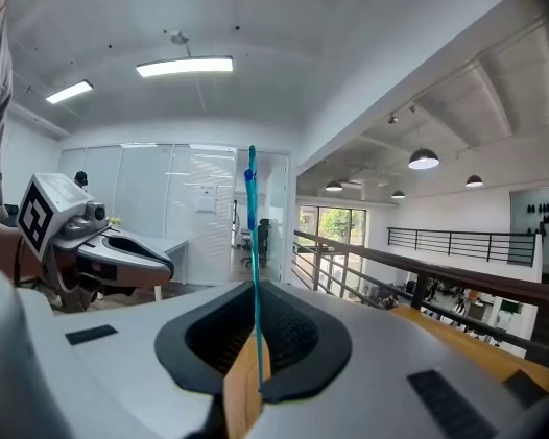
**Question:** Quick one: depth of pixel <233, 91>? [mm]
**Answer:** Roughly 2212 millimetres.

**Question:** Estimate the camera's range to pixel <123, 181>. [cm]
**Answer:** Roughly 194.1 centimetres.

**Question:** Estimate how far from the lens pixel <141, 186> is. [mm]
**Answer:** Roughly 2024 millimetres.

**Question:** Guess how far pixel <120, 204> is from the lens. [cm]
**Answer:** Roughly 194.5 centimetres.

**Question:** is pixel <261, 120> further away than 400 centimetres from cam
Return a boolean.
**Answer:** False

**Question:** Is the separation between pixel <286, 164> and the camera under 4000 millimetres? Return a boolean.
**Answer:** True

